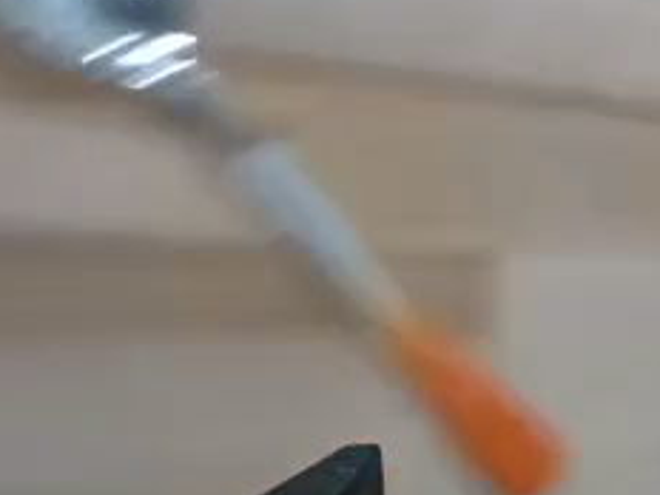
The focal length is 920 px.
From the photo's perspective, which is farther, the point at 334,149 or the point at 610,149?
the point at 610,149

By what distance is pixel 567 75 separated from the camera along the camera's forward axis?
0.880ft

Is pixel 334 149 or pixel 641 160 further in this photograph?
pixel 641 160

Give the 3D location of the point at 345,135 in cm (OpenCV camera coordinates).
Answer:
(0.5, -2.9, 24.6)

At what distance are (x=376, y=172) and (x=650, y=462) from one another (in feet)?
0.36

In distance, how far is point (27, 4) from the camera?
0.768 ft

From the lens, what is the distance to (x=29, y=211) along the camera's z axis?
0.22 m

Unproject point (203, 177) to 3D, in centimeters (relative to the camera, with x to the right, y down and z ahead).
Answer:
(-2.8, -1.6, 23.4)

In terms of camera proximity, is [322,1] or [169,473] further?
[322,1]

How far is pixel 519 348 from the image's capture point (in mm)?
242

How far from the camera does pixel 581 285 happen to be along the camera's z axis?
25.2 centimetres

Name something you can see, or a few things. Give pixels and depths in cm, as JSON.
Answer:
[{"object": "orange-handled spoon", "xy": [320, 234], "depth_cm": 23.7}]

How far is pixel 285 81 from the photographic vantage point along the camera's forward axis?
24.6cm

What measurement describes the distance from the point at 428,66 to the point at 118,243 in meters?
0.09

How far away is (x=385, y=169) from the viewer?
0.25 metres

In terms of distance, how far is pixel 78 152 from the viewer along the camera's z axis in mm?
229

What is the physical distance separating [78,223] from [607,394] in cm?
14.0

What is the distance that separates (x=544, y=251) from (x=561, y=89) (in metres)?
0.05
